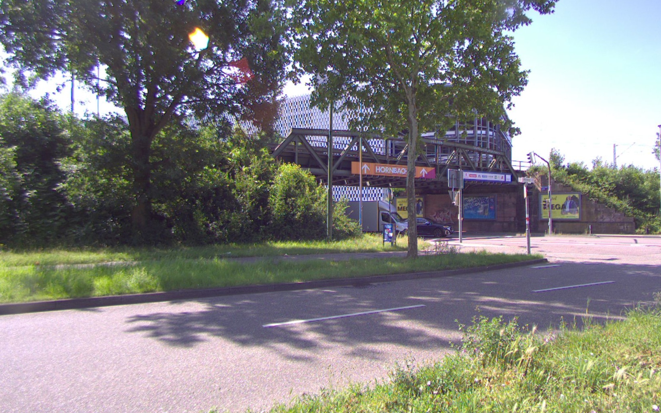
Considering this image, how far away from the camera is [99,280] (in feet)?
26.5

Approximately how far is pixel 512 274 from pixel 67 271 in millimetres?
11222

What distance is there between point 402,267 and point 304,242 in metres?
9.78

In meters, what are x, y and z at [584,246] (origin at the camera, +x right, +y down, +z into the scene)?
(13.57, 2.07, 20.34)

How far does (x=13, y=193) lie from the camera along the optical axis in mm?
18794

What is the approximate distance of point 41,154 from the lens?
21844mm

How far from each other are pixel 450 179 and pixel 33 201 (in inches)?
863

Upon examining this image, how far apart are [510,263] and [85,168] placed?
57.2ft

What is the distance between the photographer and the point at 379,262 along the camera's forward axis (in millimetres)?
11597

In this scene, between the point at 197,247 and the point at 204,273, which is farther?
the point at 197,247

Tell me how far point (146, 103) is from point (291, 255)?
10.4 meters

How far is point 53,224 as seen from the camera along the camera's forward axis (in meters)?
17.9

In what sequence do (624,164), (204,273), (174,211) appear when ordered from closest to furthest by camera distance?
(204,273) → (174,211) → (624,164)

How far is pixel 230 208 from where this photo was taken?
22338mm

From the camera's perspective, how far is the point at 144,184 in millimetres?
19349

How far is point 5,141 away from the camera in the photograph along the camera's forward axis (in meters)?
21.1

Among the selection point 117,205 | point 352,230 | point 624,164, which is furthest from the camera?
point 624,164

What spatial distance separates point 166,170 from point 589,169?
146ft

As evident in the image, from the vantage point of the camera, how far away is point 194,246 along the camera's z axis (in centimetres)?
1821

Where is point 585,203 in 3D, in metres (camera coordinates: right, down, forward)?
(26.20, -0.34, 39.05)

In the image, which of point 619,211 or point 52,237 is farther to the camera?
point 619,211

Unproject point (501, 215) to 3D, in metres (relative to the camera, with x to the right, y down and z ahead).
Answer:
(19.16, 0.99, 43.17)

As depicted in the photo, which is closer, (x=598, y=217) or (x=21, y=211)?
(x=21, y=211)
